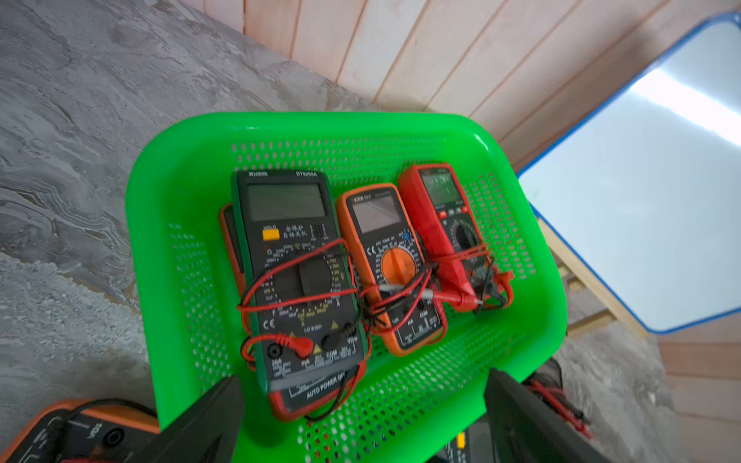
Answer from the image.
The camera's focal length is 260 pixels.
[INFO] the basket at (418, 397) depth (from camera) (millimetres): 228
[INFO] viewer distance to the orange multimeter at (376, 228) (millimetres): 279
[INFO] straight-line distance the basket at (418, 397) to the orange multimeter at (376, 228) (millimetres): 153
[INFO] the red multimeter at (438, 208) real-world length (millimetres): 152
